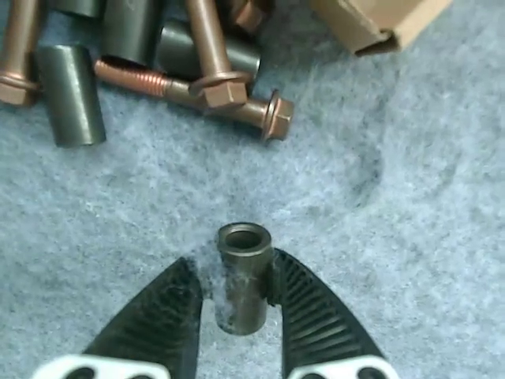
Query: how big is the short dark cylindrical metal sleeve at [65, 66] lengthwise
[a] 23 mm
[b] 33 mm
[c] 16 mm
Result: [b]
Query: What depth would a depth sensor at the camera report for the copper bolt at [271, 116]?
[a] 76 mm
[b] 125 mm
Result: [b]
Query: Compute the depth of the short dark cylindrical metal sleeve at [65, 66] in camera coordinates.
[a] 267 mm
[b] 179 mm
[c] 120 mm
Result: [c]
